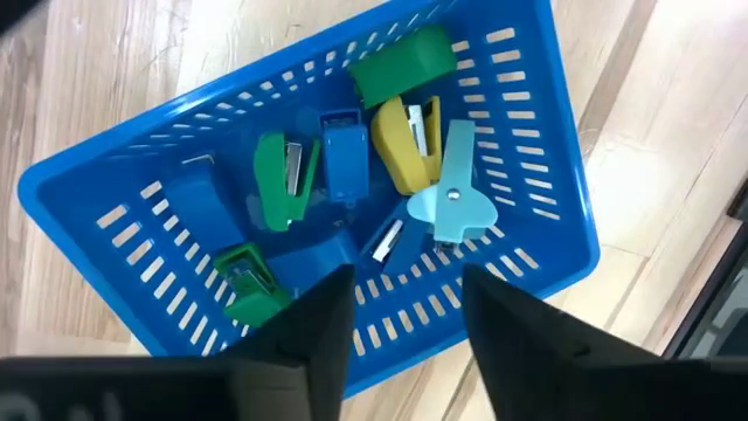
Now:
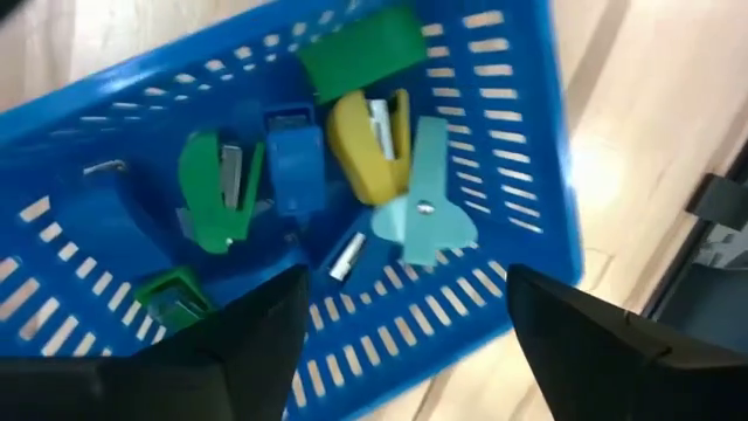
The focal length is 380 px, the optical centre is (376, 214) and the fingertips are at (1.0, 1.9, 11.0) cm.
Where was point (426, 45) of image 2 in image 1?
[456, 59]
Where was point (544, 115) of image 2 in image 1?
[554, 112]
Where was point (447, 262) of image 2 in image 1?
[475, 249]
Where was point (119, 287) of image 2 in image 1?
[203, 256]
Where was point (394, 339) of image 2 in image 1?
[426, 312]
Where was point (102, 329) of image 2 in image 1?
[191, 287]
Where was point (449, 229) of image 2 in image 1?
[473, 212]
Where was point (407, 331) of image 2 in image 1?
[438, 306]
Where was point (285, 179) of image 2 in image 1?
[336, 170]
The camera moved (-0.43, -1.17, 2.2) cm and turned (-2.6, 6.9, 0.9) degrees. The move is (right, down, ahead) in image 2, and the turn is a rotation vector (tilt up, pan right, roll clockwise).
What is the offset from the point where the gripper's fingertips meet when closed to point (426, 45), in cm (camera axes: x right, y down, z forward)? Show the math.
In image 1: (456, 59)
Lens distortion: small
Corrected for the turn = (456, 59) rotated by (2.6, -6.9, -0.9) degrees = (408, 41)
Shift in x = 408 - 426 = -18 px
Pixels from centre = 408 - 376 = 32 px
Depth = (focal length × move right - pixels from centre × move ahead) / shift = (380 × (-0.43) - 32 × 2.2) / (-18) = (-163.4 - 70.4) / (-18) = -233.8 / (-18) = 13.0 cm
Right of the camera = (x - centre x) × depth / focal length = (426 - 376) × 13.0 / 380 = 1.7 cm
Down from the camera = (y - centre y) × depth / focal length = (45 - 214) × 13.0 / 380 = -5.8 cm
From the fingertips = (right, down, depth) - fingertips = (1.7, -5.8, 13.0) - (1.0, 1.9, 11.0) = (0.7, -7.7, 2.0) cm
Is that point where the fingertips would close? no
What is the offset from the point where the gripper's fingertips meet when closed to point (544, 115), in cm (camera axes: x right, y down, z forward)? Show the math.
In image 1: (554, 112)
Lens distortion: small
Corrected for the turn = (554, 112) rotated by (2.6, -6.9, -0.9) degrees = (501, 96)
Shift in x = 501 - 544 = -43 px
Pixels from centre = 501 - 376 = 125 px
Depth = (focal length × move right - pixels from centre × move ahead) / shift = (380 × (-0.43) - 125 × 2.2) / (-43) = (-163.4 - 275) / (-43) = -438.4 / (-43) = 10.2 cm
Right of the camera = (x - centre x) × depth / focal length = (544 - 376) × 10.2 / 380 = 4.5 cm
Down from the camera = (y - centre y) × depth / focal length = (115 - 214) × 10.2 / 380 = -2.7 cm
From the fingertips = (right, down, depth) - fingertips = (4.5, -2.7, 10.2) - (1.0, 1.9, 11.0) = (3.5, -4.6, -0.8) cm
Is that point where the fingertips would close? no
